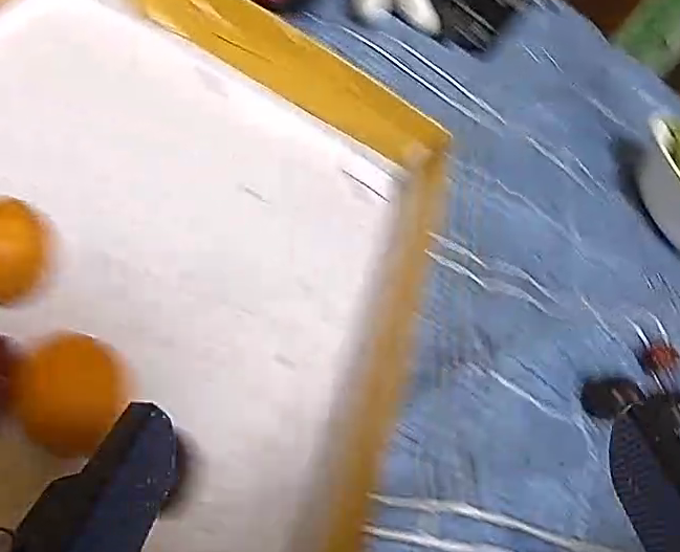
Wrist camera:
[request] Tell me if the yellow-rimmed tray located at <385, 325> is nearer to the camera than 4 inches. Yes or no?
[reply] No
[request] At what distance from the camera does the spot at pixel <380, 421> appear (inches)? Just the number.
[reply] 8
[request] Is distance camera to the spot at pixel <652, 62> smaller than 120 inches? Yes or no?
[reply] Yes
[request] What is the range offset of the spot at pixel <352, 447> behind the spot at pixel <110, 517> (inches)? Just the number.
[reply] 5
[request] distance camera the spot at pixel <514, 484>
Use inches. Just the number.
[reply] 10
